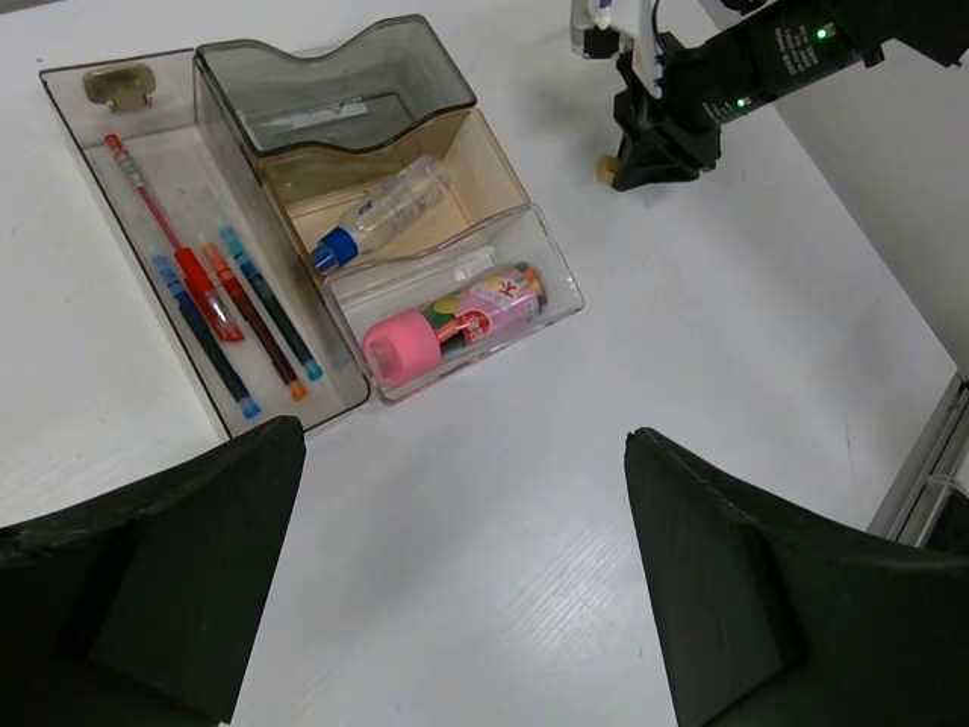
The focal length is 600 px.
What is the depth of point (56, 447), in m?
0.314
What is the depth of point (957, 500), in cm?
60.7
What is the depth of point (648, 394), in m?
0.487
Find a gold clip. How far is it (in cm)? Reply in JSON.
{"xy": [118, 87], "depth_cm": 33.5}
